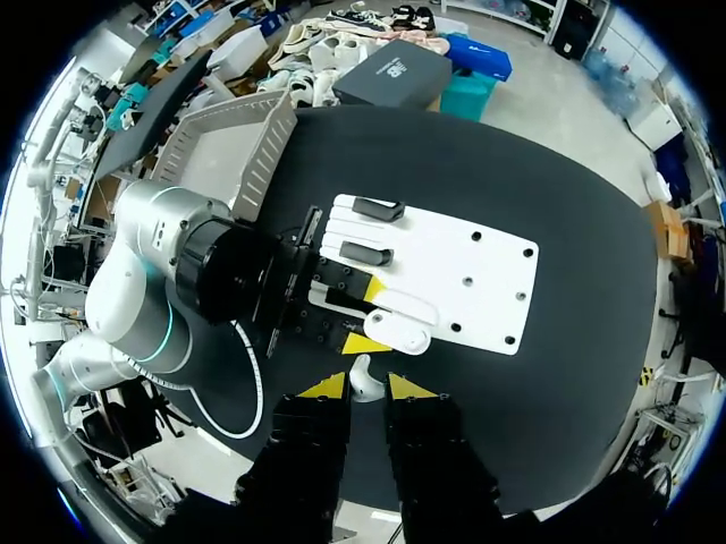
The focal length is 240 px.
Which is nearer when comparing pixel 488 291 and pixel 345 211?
pixel 488 291

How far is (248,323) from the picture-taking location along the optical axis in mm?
348

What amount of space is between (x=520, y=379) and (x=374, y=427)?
0.735ft

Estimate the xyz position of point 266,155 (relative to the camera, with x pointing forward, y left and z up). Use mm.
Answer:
(316, 162, 205)

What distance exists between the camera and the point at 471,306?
11.26 inches

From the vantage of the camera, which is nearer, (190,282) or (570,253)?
(190,282)

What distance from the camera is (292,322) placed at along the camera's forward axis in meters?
0.185

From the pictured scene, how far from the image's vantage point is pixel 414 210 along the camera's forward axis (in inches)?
11.97

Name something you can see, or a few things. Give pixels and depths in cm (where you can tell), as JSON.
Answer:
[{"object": "earbud", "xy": [360, 379]}, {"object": "case", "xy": [399, 333], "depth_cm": 16.6}]

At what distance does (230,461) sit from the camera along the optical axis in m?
1.160

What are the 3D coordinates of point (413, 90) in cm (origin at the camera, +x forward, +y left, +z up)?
(46.0, -11.7, 50.4)

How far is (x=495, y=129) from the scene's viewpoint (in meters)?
0.295

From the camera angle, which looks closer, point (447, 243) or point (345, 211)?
point (447, 243)

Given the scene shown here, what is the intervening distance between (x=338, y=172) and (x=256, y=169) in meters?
0.128

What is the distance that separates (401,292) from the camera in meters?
0.163

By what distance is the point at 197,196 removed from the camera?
179mm

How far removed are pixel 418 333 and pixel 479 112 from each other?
127.5cm

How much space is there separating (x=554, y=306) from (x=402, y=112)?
389mm
